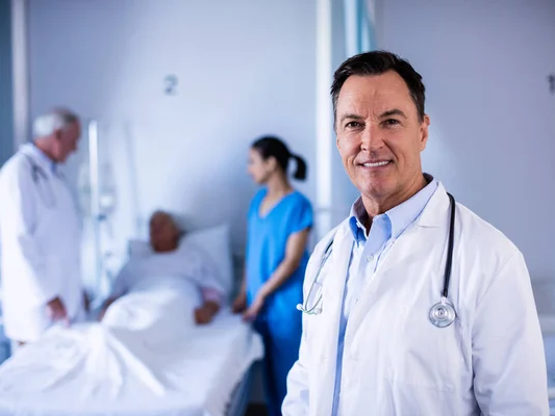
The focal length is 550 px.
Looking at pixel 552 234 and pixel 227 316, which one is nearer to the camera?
pixel 552 234

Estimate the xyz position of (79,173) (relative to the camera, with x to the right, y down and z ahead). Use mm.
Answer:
(-1137, -200, 3152)

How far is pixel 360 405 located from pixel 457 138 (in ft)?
3.32

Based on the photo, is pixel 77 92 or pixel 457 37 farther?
pixel 77 92

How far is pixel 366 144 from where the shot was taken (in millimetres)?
1036

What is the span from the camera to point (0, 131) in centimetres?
319

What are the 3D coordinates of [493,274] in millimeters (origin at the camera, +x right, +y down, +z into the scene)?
(357, 110, 920)

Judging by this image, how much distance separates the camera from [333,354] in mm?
1075

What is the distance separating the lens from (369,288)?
1.02 meters

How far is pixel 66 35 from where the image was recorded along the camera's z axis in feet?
10.2

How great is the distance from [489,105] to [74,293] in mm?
1976

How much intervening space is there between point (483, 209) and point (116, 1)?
7.77 feet

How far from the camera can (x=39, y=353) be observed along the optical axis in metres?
2.08

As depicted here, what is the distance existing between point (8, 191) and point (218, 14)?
1451 millimetres

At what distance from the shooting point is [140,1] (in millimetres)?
3064

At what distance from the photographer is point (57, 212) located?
2548 mm

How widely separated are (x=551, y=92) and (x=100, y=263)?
7.79 feet

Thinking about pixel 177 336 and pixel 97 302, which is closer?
pixel 177 336

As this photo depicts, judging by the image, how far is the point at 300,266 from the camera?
8.39 feet

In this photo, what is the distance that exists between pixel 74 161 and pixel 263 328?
1499 mm

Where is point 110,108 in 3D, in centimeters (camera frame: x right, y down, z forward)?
(-95, -57, 313)

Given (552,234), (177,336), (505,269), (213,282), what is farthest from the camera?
(213,282)

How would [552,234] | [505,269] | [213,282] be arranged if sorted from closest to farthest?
[505,269]
[552,234]
[213,282]
